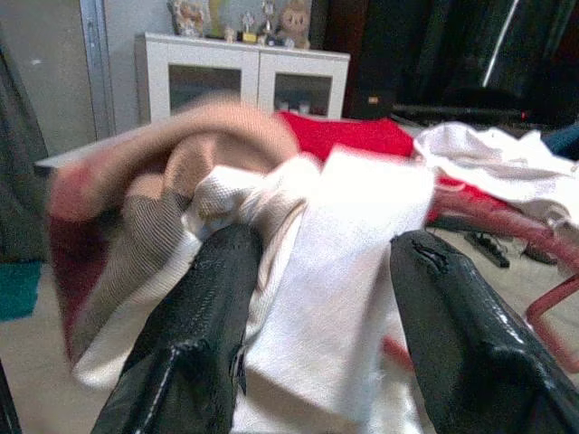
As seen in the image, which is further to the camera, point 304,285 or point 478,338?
point 304,285

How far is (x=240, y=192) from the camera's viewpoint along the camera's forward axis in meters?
0.104

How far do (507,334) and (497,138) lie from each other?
1.996 feet

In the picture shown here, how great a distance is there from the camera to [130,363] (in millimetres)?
62

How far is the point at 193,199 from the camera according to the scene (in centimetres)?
10.5

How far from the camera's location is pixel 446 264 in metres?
0.077

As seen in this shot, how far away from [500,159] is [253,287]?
0.550 metres

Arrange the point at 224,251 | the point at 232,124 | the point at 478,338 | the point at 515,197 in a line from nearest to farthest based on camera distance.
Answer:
the point at 478,338, the point at 224,251, the point at 232,124, the point at 515,197

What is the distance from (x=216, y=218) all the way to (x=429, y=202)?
65 mm

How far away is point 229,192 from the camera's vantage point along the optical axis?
0.338 feet

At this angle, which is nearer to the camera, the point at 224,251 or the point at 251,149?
the point at 224,251

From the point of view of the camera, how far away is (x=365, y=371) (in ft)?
0.314

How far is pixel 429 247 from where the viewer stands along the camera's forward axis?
0.085 metres

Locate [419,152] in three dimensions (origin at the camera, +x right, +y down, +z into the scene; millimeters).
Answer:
(206, -104, 594)

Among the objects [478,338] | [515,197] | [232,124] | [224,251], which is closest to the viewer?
[478,338]

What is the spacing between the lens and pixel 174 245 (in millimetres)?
103

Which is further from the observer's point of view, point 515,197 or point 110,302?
point 515,197

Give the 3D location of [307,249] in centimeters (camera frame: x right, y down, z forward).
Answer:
(0.4, 0.9, 10.4)

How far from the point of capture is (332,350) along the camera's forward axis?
9.6 cm

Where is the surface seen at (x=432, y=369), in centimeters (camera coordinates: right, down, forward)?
(2.8, 3.1, 7.3)

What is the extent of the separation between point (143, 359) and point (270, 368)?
0.042 metres
